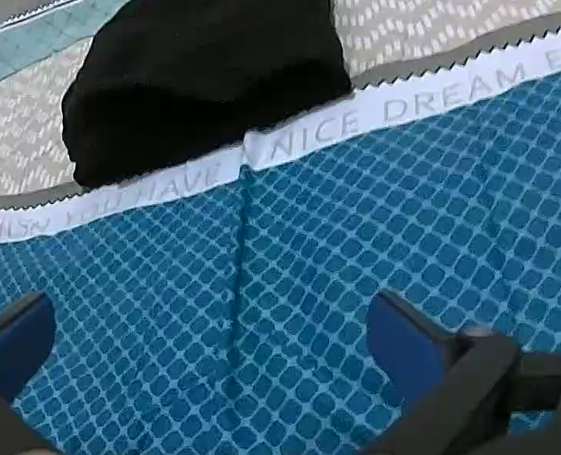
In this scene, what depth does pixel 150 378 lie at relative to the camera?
27.8cm

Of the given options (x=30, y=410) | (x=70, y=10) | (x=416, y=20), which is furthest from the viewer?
(x=70, y=10)

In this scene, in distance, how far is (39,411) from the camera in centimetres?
29.2

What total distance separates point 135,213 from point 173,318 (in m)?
0.098

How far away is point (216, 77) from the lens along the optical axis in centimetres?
34.5

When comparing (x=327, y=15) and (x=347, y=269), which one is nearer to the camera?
(x=347, y=269)

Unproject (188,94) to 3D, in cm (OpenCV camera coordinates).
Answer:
(-5.6, -8.1, 34.4)

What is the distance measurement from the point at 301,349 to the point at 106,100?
0.692ft

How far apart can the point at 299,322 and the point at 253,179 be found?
10.7 cm

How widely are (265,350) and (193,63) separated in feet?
0.641

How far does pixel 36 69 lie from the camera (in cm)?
59.8

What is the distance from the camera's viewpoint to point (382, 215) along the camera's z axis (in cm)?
29.0

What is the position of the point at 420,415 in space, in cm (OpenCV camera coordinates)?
(1.9, 2.5, 7.2)

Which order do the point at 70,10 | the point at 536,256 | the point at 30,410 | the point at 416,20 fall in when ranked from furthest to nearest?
the point at 70,10, the point at 416,20, the point at 30,410, the point at 536,256

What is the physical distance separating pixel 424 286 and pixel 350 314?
0.116ft

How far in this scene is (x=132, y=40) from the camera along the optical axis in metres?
0.409

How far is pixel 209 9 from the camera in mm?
406

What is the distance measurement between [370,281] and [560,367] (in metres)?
0.180

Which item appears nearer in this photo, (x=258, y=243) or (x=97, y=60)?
(x=258, y=243)

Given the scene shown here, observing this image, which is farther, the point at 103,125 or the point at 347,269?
the point at 103,125

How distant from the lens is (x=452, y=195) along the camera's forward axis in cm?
27.9

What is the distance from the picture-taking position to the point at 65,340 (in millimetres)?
318

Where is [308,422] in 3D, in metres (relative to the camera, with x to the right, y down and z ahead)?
(0.013, 0.083, 0.238)
